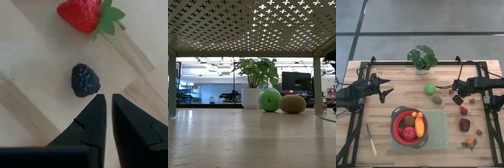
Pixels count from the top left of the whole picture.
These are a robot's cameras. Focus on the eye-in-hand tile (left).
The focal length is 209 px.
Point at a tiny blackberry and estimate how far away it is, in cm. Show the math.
Pixel: (85, 80)
Opposite edges: (79, 63), (88, 95)
Size in pixels = √((88 - 79)² + (95 - 63)²) = 33 px
Physical size ≈ 2.7 cm
Distance = focal length · physical size / size in pixels = 209 · 2.7 / 33 = 17.1 cm
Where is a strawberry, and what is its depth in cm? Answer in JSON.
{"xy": [81, 10], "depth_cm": 14.8}
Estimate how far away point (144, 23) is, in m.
0.186
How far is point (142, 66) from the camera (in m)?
0.188
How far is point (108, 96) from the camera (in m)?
0.186
